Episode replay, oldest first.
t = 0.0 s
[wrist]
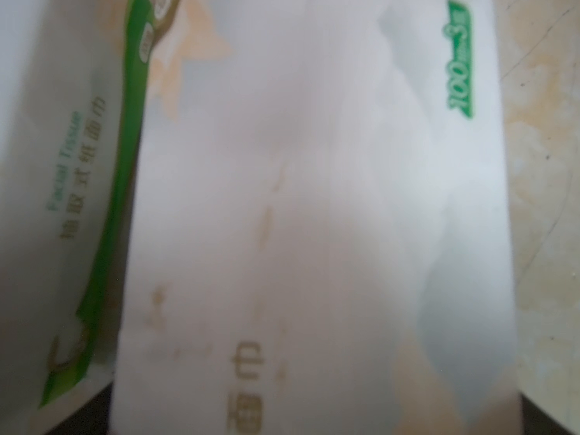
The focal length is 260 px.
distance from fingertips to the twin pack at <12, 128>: 4 inches
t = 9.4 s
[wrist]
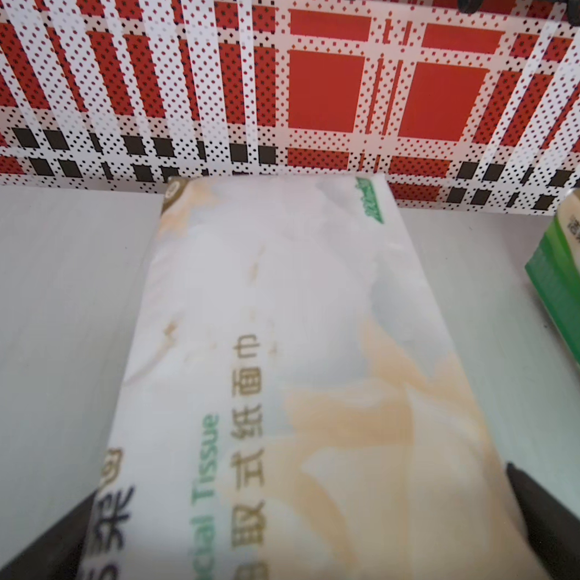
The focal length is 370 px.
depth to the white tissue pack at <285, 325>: 4 inches
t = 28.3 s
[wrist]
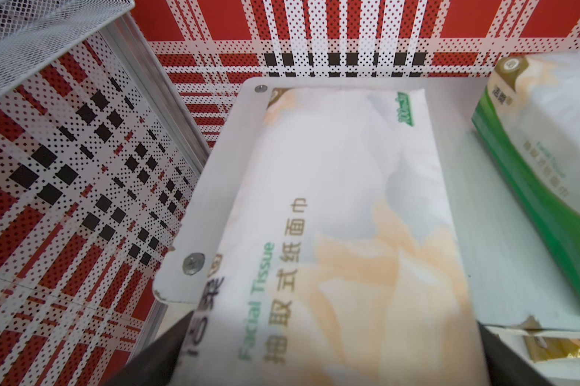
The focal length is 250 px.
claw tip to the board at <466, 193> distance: 5 inches
